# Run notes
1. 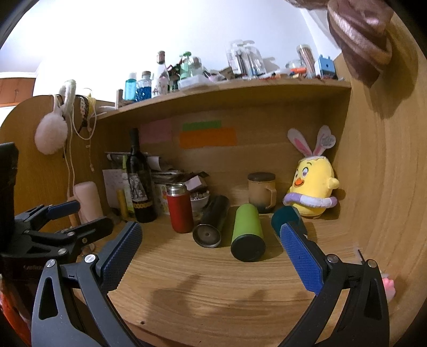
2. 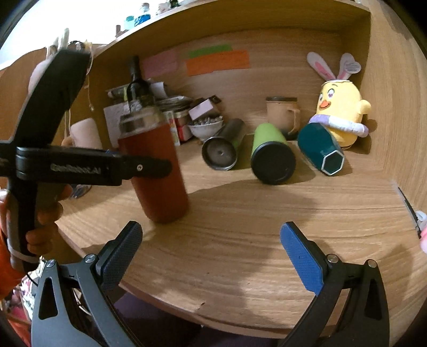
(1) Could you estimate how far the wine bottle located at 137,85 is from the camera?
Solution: Estimated at 14.1 inches.
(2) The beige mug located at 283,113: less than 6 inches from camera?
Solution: no
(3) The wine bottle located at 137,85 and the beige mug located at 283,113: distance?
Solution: They're about 15.2 inches apart.
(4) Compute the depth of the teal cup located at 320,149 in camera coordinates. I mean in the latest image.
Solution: 8.6 inches or so.
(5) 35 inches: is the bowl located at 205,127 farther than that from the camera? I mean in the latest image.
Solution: no
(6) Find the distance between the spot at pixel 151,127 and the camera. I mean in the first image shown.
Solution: The depth is 24.6 inches.
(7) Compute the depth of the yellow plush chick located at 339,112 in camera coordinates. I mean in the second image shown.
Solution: Roughly 10.2 inches.
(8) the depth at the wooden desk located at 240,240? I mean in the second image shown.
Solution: Approximately 6.0 inches.
